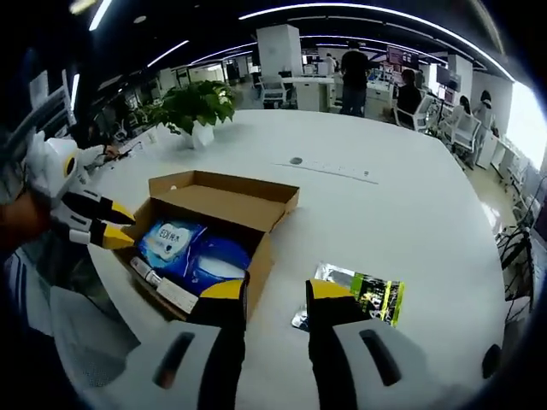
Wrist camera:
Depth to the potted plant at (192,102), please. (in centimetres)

56 cm.

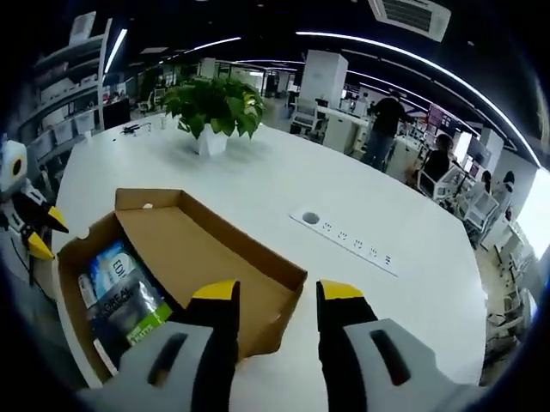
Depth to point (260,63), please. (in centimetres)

496 cm.

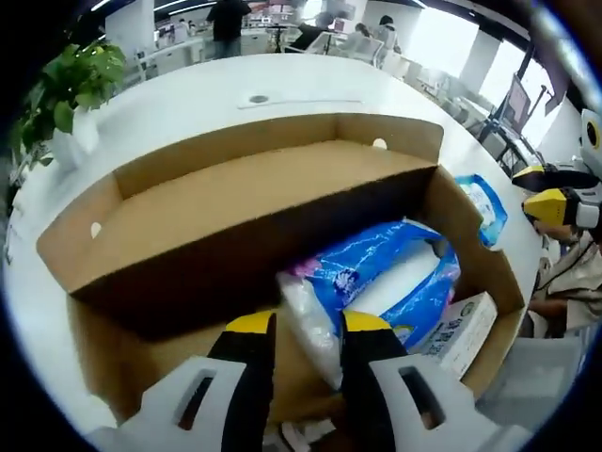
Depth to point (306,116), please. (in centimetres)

22 cm.

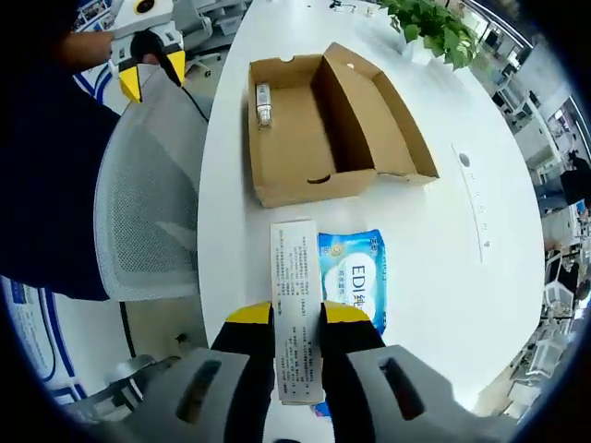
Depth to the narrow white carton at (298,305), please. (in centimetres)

10 cm.

